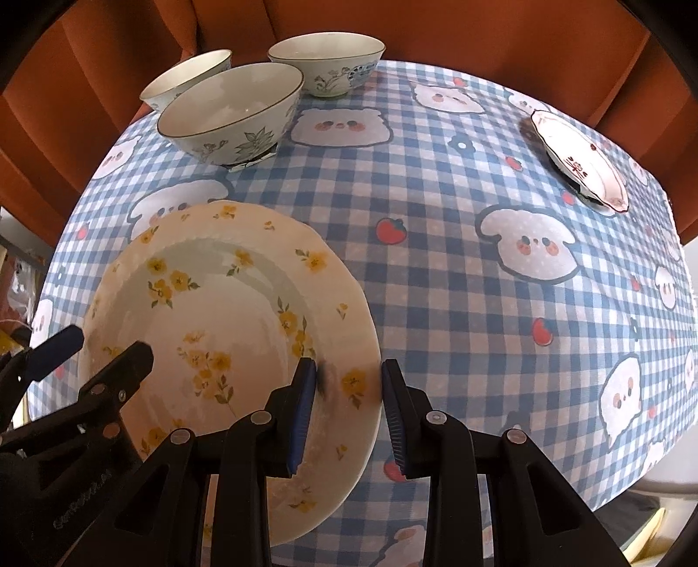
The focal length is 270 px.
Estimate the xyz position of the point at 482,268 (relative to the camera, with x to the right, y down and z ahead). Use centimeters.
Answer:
(10.2, -2.3, 18.3)

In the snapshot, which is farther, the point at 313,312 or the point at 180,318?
the point at 180,318

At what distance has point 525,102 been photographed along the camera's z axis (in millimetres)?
279

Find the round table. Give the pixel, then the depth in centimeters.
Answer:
[480, 305], 17.4 centimeters

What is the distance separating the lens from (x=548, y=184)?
219 mm

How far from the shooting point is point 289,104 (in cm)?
15.4

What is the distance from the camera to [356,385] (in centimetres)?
11.4

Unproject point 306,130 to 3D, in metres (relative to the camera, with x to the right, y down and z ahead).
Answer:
(-0.040, -0.170, 0.230)

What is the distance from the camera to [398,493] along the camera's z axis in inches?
5.31

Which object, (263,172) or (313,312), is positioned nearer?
(313,312)

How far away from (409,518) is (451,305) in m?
0.150

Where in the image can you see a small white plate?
[580,162]

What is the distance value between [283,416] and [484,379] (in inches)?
5.43

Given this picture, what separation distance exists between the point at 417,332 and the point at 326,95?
264 millimetres

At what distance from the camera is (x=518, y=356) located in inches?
6.38

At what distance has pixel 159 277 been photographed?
144mm

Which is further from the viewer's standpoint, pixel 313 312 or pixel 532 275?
pixel 532 275

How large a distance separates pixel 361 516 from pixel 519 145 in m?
0.399

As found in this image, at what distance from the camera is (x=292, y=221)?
0.463ft
